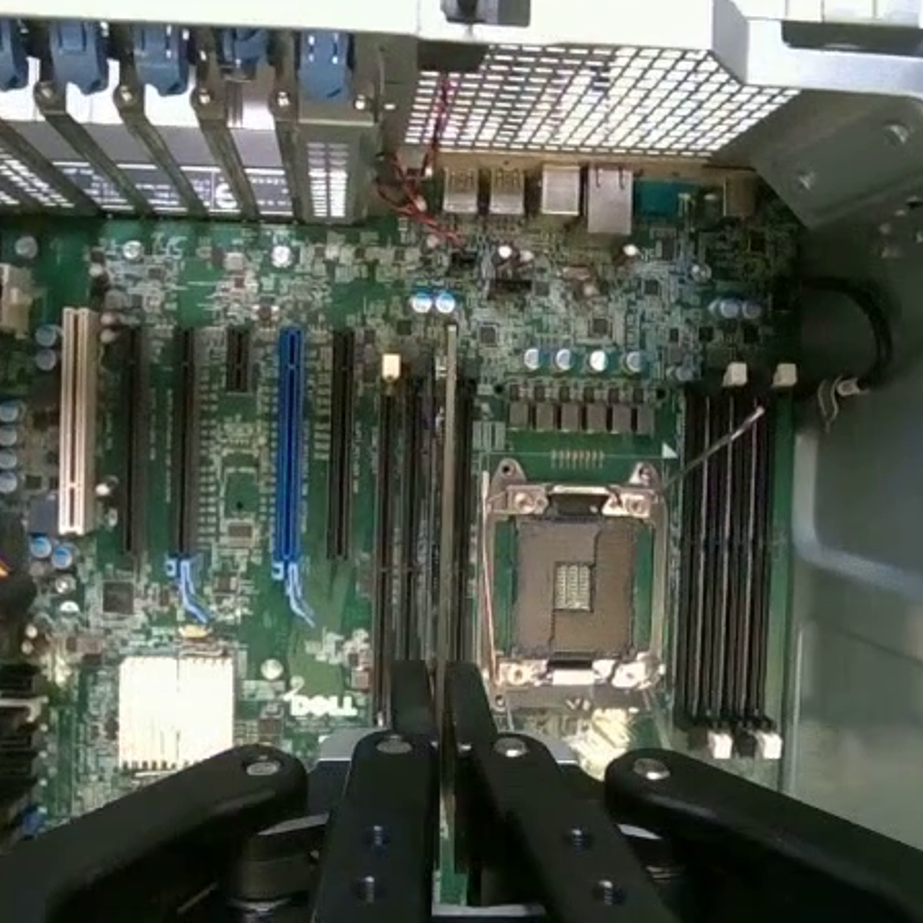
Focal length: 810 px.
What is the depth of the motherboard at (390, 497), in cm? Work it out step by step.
Actual span ~ 31.3 cm
Endpoints: (13, 522), (789, 471)
Span in the image = sqrt((789 - 13)**2 + (522 - 471)**2) = 778 px
Distance = focal length * actual span / span in the image = 810 * 31.3 / 778 = 32.6 cm
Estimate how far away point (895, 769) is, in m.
0.270
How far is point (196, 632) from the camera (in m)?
0.322
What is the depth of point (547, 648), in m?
0.327
